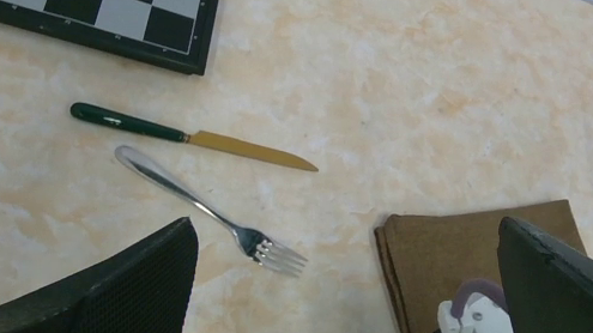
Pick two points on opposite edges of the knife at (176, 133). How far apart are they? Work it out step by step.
True span ~ 19.7 cm
Opposite edges: (69, 109), (317, 166)
Span in pixels = sqrt((317 - 69)**2 + (166 - 109)**2) = 254 px
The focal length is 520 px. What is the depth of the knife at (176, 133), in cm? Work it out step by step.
Depth = focal length * true span / span in pixels = 520 * 19.7 / 254 = 40.3 cm
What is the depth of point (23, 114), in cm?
36.6
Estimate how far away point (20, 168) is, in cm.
35.3
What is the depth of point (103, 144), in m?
0.38
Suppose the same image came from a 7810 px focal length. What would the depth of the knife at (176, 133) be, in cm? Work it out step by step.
Depth = focal length * true span / span in pixels = 7810 * 19.7 / 254 = 605.7 cm
